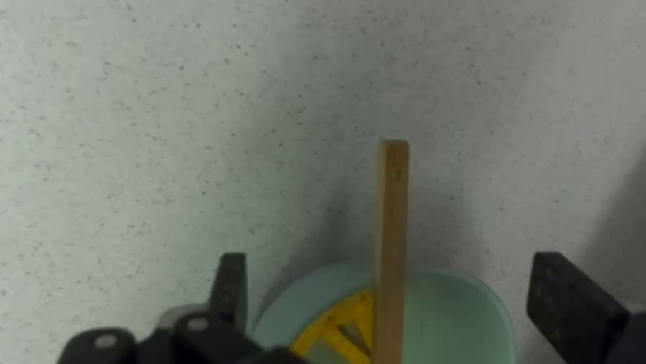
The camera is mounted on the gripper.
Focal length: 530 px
(1) Depth of the point at [393, 24] from the viewer? [centimeters] Roughly is fine. Digits only.
Solution: 31
(2) Camera distance of the point at [111, 163]? [centimeters] Roughly is fine. Digits only.
Solution: 26
(3) Need depth of the point at [257, 253] from the camera. [centimeters] Roughly is fine. Digits only.
Solution: 31
(4) Kindly provide the distance between the point at [100, 314] and the point at [257, 253]. [centimeters] Roughly is fine. Digits only.
Solution: 10
(5) What's the distance to the point at [3, 308] from the camera position? [centimeters] Roughly is fine. Digits only.
Solution: 26
(6) What's the as-the-crow-flies distance from the point at [111, 163] to the point at [169, 92]? [centimeters] Roughly is fine. Digits only.
Solution: 5
(7) Need depth of the point at [100, 314] from the camera. [centimeters] Roughly is fine. Digits only.
Solution: 28
(8) does the camera sit more than 40 cm from the point at [169, 92]
True or false?
Solution: False
